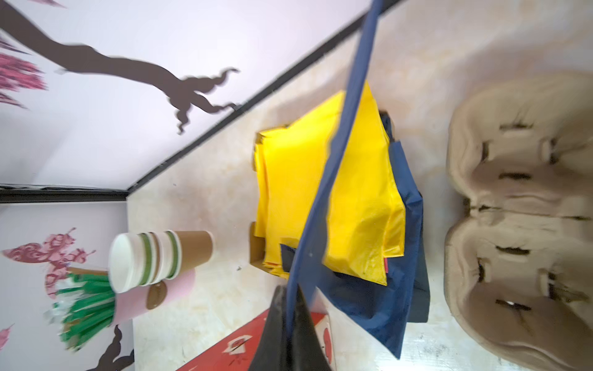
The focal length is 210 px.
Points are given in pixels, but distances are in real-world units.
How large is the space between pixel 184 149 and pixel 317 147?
45.4cm

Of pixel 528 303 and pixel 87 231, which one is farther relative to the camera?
pixel 87 231

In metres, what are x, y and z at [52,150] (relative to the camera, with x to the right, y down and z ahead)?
(-0.566, -0.056, 0.498)

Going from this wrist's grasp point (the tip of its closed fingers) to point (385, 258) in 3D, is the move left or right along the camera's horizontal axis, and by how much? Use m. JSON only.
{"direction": "right", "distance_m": 0.101}

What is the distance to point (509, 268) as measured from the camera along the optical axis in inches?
7.62

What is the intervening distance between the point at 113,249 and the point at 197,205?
18.1cm

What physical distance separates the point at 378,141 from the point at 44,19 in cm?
44.4

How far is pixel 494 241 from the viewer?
0.194 m

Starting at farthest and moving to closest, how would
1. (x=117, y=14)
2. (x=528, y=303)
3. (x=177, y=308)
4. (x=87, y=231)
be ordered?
(x=87, y=231) > (x=177, y=308) > (x=117, y=14) > (x=528, y=303)

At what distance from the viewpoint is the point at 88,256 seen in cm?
68.8

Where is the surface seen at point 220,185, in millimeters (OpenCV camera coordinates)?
(-156, 22, 479)

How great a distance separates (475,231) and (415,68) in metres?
0.199

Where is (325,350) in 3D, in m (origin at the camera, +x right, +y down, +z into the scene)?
(0.052, 0.229, 0.291)

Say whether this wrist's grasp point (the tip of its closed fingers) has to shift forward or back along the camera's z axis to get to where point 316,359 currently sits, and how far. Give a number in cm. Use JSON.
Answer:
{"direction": "back", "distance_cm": 3.8}

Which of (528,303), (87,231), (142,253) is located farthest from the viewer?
(87,231)

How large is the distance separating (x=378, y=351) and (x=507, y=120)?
0.293 metres

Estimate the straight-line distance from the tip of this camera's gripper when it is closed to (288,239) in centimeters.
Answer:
22.6

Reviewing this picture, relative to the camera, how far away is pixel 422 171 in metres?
0.258

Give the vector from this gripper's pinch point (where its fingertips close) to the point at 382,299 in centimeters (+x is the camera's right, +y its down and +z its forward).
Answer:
(9.6, 6.6, 11.5)

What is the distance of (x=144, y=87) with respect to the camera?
40.1cm

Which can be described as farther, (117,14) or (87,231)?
(87,231)

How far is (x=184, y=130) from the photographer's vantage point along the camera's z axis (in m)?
0.544

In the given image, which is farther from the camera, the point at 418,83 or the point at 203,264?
the point at 203,264

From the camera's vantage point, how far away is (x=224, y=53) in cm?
37.1

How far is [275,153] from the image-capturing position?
0.346 metres

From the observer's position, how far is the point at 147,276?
0.349 metres

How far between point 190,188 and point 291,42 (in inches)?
15.84
